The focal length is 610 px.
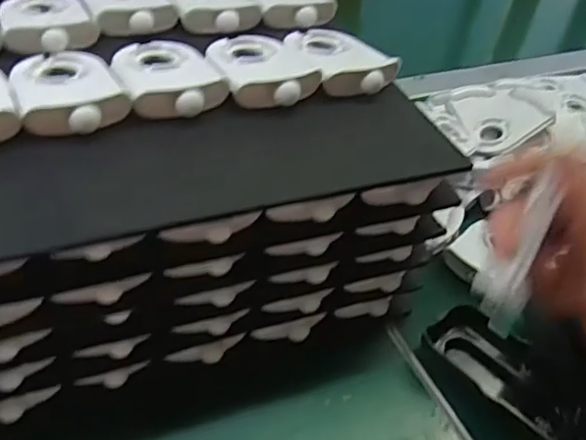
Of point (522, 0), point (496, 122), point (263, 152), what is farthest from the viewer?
point (522, 0)

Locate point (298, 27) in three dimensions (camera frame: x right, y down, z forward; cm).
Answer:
(0.4, -14.4, 45.3)

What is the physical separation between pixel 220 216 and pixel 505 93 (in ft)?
1.356

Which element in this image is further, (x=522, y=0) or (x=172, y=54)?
(x=522, y=0)

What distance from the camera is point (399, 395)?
39.6cm

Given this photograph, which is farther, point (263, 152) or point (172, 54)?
point (172, 54)

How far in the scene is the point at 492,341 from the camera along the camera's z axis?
16.61 inches

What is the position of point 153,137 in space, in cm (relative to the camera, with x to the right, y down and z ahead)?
(-7.9, -4.7, 34.3)

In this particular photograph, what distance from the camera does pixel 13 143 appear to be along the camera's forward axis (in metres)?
0.320

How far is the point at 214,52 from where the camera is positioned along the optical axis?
15.89 inches

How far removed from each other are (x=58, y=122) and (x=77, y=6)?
14.9cm

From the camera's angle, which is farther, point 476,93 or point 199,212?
point 476,93

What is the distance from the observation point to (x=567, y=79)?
2.435ft

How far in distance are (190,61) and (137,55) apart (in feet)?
0.115

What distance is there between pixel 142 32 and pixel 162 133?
10.9cm

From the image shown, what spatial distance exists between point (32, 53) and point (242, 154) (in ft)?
0.507

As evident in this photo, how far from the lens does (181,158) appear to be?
0.338 m

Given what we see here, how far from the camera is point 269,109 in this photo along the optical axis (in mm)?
373

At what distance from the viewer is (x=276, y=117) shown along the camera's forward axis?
372 millimetres

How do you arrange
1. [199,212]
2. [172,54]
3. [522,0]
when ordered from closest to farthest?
1. [199,212]
2. [172,54]
3. [522,0]

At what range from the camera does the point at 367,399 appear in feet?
1.284

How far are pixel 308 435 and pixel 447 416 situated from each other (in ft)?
0.299

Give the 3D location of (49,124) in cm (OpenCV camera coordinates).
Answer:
(-13.2, -5.2, 32.4)
